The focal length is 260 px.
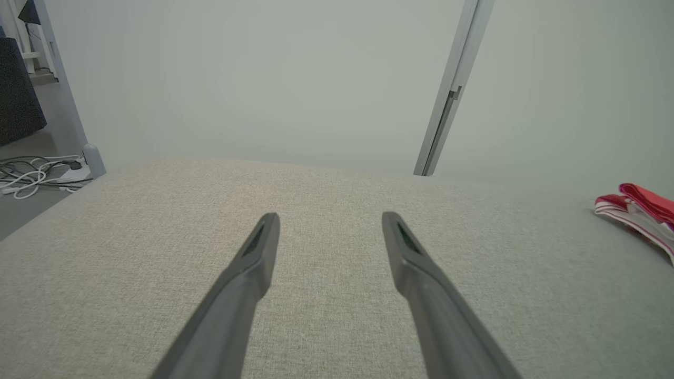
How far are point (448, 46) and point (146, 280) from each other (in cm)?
74.0

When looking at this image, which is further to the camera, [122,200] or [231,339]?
[122,200]

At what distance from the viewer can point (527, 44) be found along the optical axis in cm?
61.6

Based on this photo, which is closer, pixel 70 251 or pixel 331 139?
pixel 70 251

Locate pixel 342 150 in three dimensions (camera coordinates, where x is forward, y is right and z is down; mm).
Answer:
(753, 13, -148)

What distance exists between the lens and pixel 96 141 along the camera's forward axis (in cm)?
72.4

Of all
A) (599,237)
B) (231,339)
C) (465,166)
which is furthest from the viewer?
(465,166)

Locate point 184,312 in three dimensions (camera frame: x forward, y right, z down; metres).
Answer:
(0.196, -0.118, 0.086)

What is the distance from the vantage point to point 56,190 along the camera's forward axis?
952mm

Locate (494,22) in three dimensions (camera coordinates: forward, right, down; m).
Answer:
(0.594, 0.372, -0.424)

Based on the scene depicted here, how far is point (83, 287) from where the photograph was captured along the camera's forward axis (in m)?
0.204

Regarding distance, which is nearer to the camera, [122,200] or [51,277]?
[51,277]

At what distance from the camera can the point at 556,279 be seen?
0.875 ft

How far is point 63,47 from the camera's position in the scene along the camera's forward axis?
1.938 feet

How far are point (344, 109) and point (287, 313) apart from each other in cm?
59.7

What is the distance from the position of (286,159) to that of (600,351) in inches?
28.24

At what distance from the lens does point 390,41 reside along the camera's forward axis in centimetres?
61.3

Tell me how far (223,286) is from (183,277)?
0.188 meters

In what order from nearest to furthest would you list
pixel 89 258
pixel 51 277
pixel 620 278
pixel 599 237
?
pixel 51 277 → pixel 89 258 → pixel 620 278 → pixel 599 237

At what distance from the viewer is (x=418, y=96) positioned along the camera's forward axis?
0.679 m

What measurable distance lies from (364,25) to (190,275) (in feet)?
2.074

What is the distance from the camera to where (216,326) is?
0.061 m

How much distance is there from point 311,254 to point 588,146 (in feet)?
3.109
